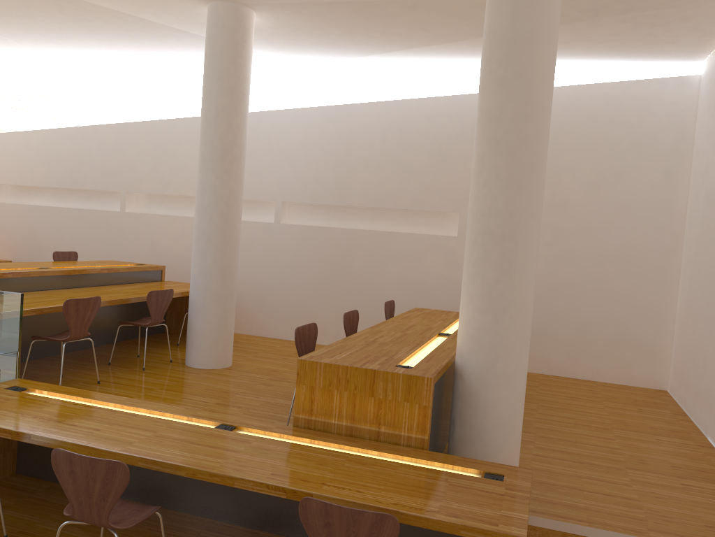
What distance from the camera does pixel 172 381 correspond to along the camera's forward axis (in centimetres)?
508

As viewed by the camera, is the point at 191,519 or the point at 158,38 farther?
the point at 158,38

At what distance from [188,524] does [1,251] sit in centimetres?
678

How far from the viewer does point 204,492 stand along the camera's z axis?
11.7ft

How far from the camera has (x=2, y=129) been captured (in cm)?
875

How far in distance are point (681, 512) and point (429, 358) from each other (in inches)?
60.3

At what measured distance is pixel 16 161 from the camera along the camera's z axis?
8.54m

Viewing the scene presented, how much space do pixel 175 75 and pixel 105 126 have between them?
1.15m

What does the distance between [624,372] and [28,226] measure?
7.75 m

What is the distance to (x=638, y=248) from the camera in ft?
20.5

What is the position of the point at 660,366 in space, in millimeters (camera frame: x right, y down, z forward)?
(3044, 984, 6213)

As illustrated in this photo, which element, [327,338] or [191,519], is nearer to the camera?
[191,519]

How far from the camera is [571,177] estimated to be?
642cm

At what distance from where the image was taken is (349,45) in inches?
249

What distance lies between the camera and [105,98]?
8.23 metres

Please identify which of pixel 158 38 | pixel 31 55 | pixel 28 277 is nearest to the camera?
pixel 28 277

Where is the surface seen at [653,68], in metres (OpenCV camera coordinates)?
(3.00, -2.02, 6.27)

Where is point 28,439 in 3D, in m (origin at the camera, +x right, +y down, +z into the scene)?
(-1.60, 0.83, 3.00)

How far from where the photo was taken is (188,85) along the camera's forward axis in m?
7.85

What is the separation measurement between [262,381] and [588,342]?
3.39m

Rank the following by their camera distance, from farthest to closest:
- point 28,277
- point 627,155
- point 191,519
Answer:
point 627,155
point 28,277
point 191,519

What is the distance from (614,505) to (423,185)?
4.26 m
